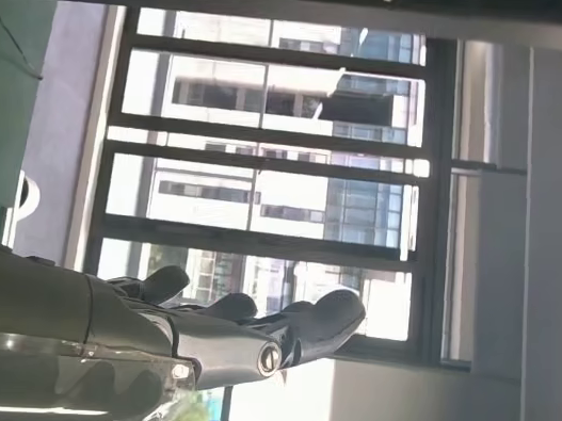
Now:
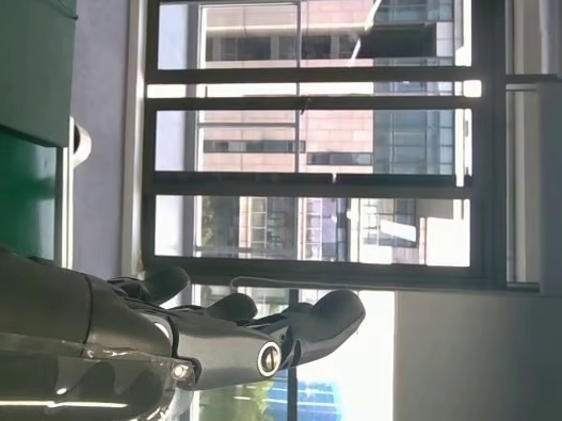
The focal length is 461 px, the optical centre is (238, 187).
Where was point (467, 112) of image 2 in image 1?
[415, 188]
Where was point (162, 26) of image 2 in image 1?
[131, 70]
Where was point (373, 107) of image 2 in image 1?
[328, 174]
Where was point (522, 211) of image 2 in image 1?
[458, 290]
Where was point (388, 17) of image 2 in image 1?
[350, 84]
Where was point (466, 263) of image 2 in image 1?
[404, 337]
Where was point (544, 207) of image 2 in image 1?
[478, 288]
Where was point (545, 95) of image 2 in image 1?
[485, 182]
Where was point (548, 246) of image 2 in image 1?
[480, 326]
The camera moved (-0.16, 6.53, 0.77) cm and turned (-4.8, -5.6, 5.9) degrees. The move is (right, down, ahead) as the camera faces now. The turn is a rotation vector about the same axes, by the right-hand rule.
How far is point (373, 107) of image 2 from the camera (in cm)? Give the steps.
Match in image 1: (328, 174)
Lens distortion: small
With the camera's turn undone = (328, 174) rotated by (4.8, 5.6, -5.9) degrees = (373, 123)
Shift in y = 123 − 107 = 16 px
Pixels from centre = 123 − 187 = -64 px
Depth = (focal length × move down − pixels from centre × move ahead) ÷ shift = (461 × 6.53 − (-64) × 0.77) ÷ 16 = (3010.33 − (-49.28)) ÷ 16 = 3059.61 ÷ 16 = 191.2 cm
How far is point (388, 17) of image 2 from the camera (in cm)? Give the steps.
Match in image 1: (350, 84)
Lens distortion: small
With the camera's turn undone = (350, 84) rotated by (4.8, 5.6, -5.9) degrees = (388, 25)
Shift in y = 25 − 17 = 8 px, too small to triangulate
Depth ≈ 188.2 cm
